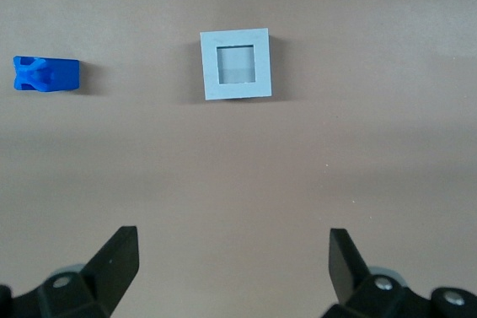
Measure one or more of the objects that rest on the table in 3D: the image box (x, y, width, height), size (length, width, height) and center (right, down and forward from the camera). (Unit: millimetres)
blue plastic block: [13, 57, 66, 35]; [54, 46, 80]; [-274, -123, 473] mm

